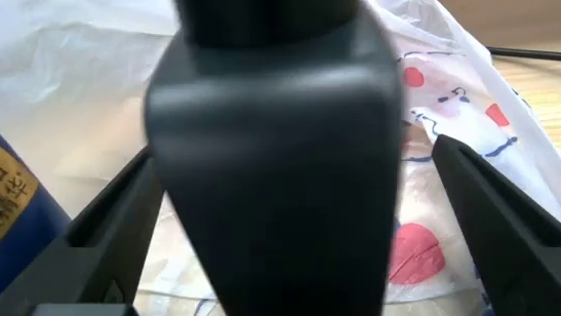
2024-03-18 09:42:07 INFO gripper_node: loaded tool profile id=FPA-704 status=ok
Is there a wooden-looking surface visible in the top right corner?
Yes, a light wooden-looking surface can be seen there.
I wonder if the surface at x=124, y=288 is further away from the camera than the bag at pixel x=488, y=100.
No.
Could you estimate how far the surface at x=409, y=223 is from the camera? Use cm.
12.4
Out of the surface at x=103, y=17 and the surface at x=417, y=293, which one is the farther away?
surface at x=103, y=17
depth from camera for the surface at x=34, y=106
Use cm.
16.4
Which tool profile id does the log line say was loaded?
FPA-704
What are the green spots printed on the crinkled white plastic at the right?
The spots are red, not green.
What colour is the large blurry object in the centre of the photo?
It is black.
